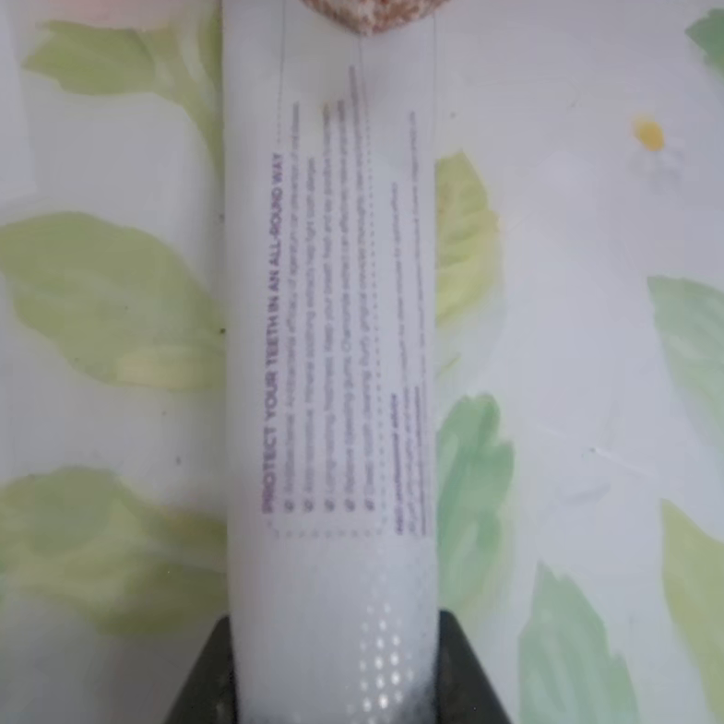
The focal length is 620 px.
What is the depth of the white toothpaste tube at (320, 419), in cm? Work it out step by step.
True span ~ 3.3 cm
Opposite edges: (228, 420), (432, 419)
Span in pixels = sqrt((432 - 228)**2 + (420 - 419)**2) = 204 px
Depth = focal length * true span / span in pixels = 620 * 3.3 / 204 = 10.0 cm
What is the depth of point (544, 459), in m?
0.117
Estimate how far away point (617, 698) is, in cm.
10.8
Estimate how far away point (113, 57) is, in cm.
12.0
